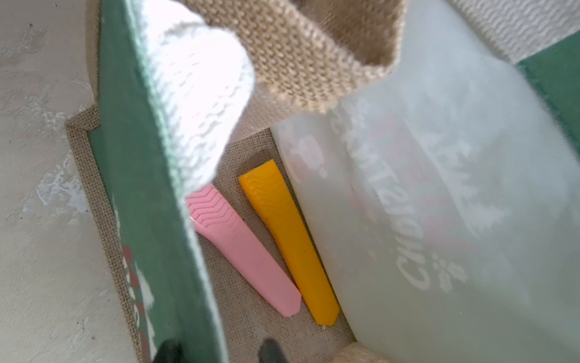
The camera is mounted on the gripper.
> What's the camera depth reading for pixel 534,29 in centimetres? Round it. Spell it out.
Thirteen centimetres.
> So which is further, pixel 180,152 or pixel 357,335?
Pixel 357,335.
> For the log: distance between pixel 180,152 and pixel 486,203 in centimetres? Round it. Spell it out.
Fifteen centimetres.
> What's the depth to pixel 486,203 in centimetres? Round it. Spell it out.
Seventeen centimetres.
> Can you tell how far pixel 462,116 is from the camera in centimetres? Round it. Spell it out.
Sixteen centimetres.
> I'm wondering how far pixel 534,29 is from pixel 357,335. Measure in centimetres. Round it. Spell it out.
Twenty-five centimetres.
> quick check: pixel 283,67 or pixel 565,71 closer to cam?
Pixel 283,67.
